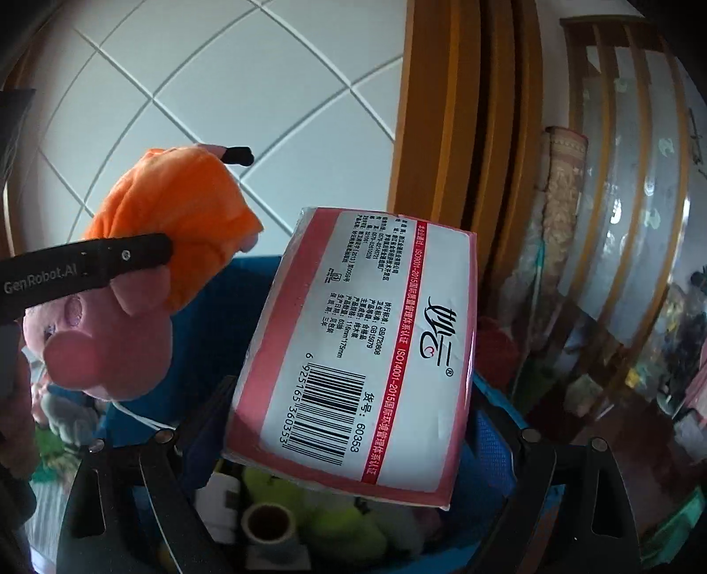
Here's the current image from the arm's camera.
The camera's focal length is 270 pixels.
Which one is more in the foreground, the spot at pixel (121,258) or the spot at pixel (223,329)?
the spot at pixel (121,258)
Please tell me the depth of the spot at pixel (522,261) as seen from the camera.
roughly 85.2 centimeters
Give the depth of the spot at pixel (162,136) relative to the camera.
roughly 54.5 centimeters
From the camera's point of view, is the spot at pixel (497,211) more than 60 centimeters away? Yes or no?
yes
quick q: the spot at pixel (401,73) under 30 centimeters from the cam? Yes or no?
no
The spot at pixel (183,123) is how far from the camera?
roughly 54.7 centimeters
